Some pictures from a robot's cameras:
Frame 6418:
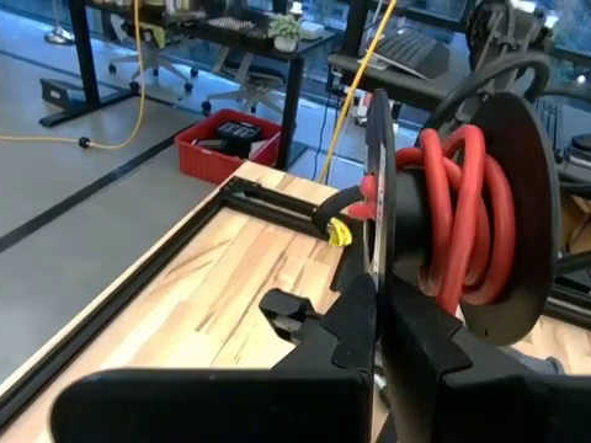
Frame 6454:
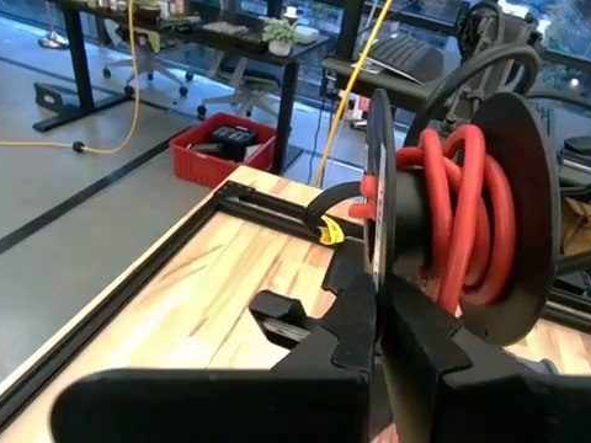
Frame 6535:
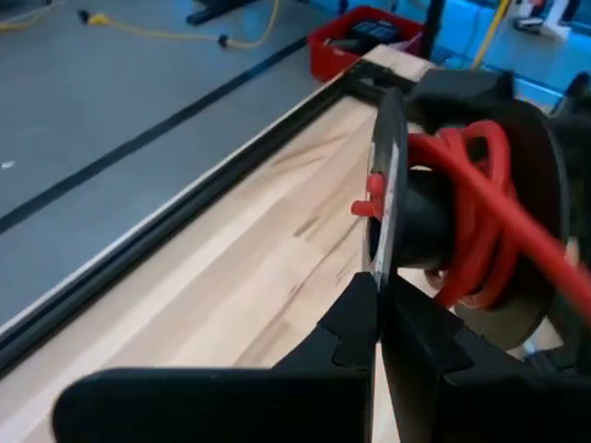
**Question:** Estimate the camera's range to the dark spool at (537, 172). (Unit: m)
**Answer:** 0.10

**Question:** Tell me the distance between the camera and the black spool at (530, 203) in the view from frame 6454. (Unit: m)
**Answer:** 0.10

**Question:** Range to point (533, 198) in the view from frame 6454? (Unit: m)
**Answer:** 0.10

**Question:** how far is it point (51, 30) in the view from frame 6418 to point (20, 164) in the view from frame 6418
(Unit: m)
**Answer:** 2.42

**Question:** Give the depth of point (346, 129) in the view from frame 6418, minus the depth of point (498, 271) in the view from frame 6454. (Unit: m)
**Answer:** 3.15

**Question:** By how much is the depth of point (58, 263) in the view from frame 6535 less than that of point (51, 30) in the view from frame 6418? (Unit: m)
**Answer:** 2.53

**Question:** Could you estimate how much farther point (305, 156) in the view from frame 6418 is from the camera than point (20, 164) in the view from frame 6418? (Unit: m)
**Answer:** 0.49

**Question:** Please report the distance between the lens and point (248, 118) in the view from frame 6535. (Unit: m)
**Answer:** 1.93

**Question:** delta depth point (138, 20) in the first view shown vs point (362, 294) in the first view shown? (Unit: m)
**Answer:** 1.84

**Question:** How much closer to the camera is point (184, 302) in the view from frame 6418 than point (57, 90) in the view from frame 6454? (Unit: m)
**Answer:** 2.25

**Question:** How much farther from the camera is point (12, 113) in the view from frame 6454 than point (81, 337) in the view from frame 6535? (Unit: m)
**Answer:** 2.33

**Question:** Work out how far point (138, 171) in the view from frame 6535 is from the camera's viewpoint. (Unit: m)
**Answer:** 1.68

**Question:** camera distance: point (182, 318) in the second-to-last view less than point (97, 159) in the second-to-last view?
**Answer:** yes

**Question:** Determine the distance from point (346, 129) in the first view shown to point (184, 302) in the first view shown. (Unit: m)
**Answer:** 2.88

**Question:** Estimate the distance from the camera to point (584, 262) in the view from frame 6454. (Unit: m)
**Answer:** 0.57

